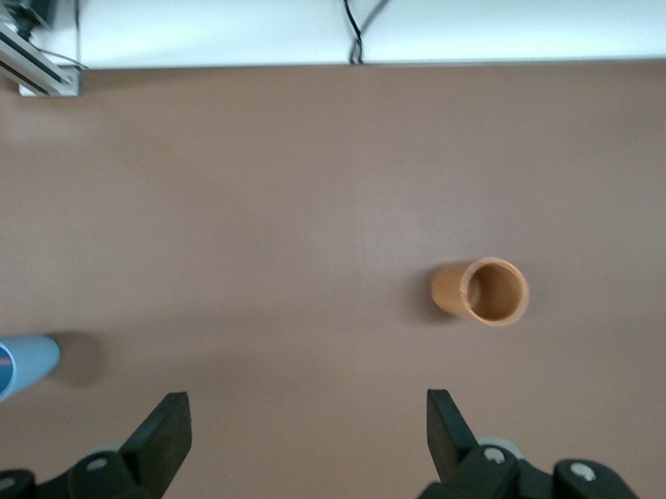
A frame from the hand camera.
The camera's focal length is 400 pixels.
Operator: distance camera point column 274, row 104
(in cm)
Robot: Maybe 60.3 cm.
Operator: Now find how far point column 274, row 104 is from point column 197, row 477. (in cm)
Robot: Just about 55.7 cm.
Operator: How far is point column 418, row 198 located from point column 582, row 195 (cm)?
Robot: 25.8 cm
Operator: How far away from the viewer does point column 418, row 198 sit (cm)?
Robot: The camera is 60.8 cm from point column 418, row 198.
